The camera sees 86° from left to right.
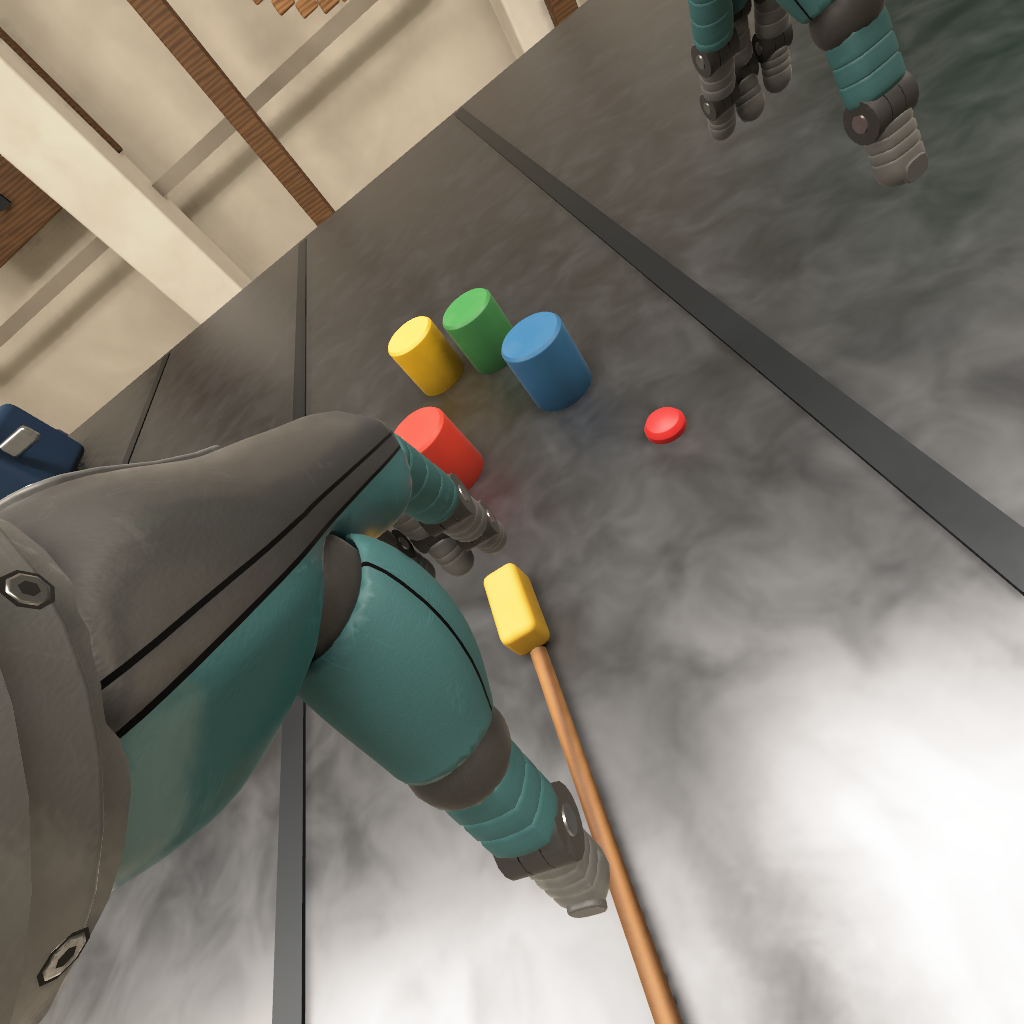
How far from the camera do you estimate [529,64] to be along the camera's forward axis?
118.2 centimetres

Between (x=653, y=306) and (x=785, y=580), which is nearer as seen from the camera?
(x=785, y=580)

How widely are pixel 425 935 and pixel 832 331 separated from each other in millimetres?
480

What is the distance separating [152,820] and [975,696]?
321mm

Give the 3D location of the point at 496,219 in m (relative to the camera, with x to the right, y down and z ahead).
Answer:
(-0.023, -0.439, 0.825)

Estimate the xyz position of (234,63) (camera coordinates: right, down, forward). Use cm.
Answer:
(-148.3, -239.6, 293.6)

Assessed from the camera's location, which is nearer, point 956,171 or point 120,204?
point 956,171

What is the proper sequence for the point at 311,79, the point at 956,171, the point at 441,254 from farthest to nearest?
1. the point at 311,79
2. the point at 441,254
3. the point at 956,171

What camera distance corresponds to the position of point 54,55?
2746 mm

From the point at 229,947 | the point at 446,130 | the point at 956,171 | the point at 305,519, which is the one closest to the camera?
the point at 305,519

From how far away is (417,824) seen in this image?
35.9cm

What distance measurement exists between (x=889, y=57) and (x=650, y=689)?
30.1 cm

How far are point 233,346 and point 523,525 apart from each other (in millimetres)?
1018

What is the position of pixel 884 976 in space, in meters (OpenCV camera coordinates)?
(0.149, 0.186, 0.220)

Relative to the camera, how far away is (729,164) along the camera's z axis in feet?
1.921

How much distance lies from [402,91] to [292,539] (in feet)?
13.183

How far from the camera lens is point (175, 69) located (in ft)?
9.489

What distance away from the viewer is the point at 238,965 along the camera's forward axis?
37.1 cm

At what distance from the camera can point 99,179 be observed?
9.134 ft

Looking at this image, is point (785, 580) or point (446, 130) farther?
point (446, 130)

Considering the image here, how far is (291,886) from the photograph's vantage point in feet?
1.246

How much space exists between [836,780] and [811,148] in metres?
0.563

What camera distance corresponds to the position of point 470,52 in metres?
3.164
